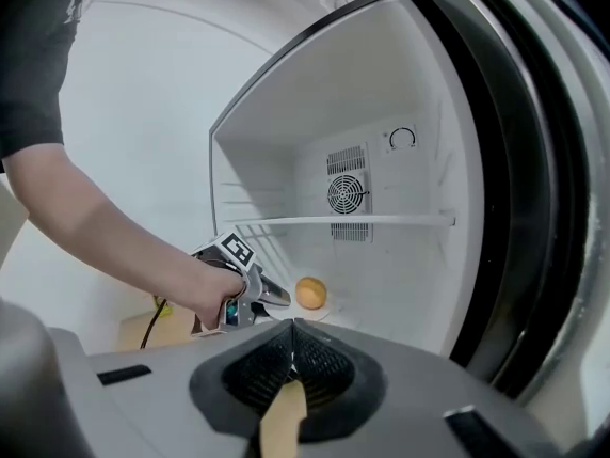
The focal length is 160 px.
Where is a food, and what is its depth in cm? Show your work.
Location: (311, 293)
Endpoints: (295, 293), (326, 293)
Size in the image = 326 - 295 = 31 px
True size ≈ 6.9 cm
Distance from the camera = focal length × true size / size in the image = 160 × 6.9 / 31 = 35.6 cm
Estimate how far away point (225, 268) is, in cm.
22.0
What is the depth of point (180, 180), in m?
0.475
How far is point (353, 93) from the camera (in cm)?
18.0
